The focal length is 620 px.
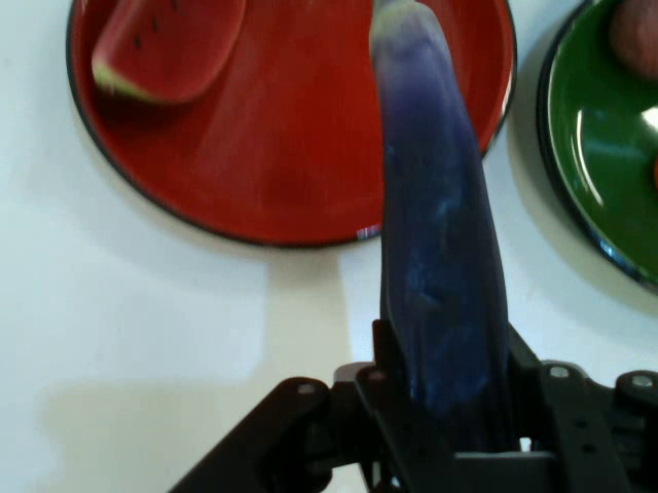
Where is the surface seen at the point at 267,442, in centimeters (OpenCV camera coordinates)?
(-1.1, 3.6, 11.4)

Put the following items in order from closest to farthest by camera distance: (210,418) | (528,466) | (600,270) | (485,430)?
(528,466) → (485,430) → (210,418) → (600,270)

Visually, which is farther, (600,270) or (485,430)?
(600,270)

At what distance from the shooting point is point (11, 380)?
323mm

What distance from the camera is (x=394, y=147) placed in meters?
0.173

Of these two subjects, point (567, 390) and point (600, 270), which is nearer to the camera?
point (567, 390)

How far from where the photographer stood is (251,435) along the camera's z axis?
0.116m

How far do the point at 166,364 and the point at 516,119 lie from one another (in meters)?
0.246

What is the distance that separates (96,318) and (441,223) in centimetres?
23.6

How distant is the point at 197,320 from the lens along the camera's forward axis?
33.6 centimetres

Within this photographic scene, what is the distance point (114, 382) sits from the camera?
1.070 feet

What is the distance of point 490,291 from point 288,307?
197mm

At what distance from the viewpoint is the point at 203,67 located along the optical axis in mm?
340

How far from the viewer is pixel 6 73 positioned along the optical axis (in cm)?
36.3

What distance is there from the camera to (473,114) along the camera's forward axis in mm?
353

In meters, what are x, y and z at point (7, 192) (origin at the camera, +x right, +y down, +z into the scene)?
(-0.178, -0.029, 0.347)

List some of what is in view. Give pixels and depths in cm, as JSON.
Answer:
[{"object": "red plate", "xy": [267, 154], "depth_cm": 35.9}, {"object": "watermelon slice", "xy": [165, 45], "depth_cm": 31.0}, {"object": "eggplant", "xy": [437, 247], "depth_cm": 15.8}]

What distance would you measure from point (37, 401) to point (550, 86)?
0.323 metres
